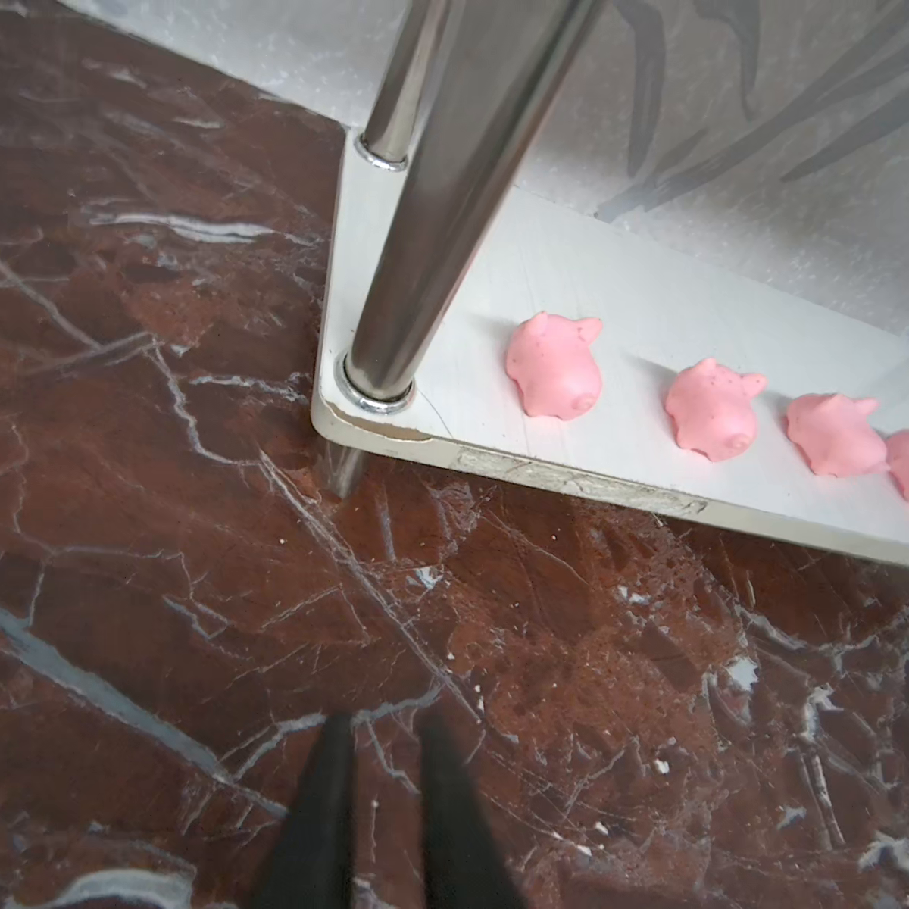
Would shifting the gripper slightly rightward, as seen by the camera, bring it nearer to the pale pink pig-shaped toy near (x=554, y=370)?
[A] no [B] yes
B
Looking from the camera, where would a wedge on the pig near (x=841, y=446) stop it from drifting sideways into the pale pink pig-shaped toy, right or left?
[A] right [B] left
B
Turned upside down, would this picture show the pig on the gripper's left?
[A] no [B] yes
B
